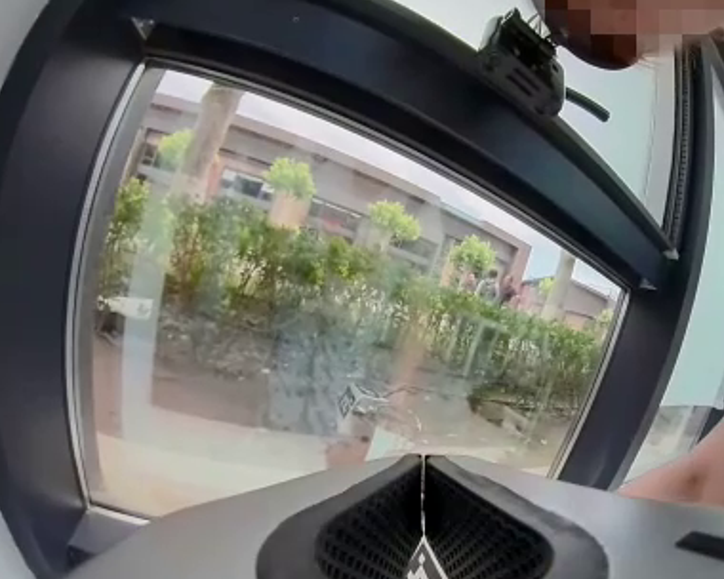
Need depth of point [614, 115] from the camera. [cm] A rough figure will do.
~37cm

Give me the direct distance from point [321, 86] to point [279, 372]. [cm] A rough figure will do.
~32cm

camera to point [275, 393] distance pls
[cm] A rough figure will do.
~36cm

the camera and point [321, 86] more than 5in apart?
Yes

